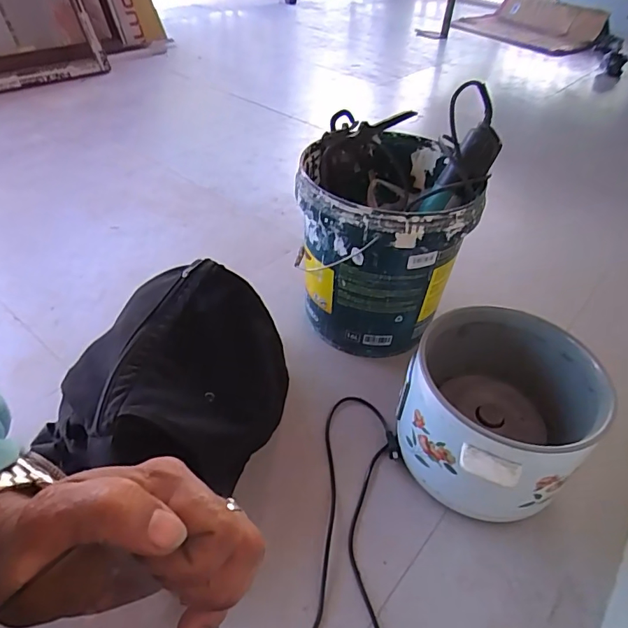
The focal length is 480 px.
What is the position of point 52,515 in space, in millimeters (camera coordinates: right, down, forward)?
(-104, 80, 190)

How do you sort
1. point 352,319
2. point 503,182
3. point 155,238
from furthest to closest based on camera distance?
1. point 503,182
2. point 155,238
3. point 352,319

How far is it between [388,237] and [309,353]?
0.297 m

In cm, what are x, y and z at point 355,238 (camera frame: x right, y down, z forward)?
(6.1, -11.1, 70.0)

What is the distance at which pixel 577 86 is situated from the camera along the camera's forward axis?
7.652 feet

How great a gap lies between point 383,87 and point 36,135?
1.309 meters

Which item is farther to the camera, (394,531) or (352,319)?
(352,319)

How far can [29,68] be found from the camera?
182.7 centimetres

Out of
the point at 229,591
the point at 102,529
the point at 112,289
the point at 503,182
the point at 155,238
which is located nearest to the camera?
the point at 102,529

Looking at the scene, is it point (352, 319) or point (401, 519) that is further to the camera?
point (352, 319)

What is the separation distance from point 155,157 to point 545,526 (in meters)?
1.349

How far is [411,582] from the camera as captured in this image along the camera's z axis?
0.604 meters

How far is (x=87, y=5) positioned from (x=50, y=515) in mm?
2414

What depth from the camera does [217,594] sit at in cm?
22.6

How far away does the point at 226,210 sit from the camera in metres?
1.203

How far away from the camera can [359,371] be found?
0.855m

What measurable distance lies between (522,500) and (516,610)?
0.130 meters

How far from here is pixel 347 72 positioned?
6.824 feet

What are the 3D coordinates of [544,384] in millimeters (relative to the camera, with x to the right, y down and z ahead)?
(331, 102, 685)

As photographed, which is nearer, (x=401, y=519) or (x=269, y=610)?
(x=269, y=610)

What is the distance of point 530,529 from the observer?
2.141 feet

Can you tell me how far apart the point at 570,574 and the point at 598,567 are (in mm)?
41

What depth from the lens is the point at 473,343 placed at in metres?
0.708
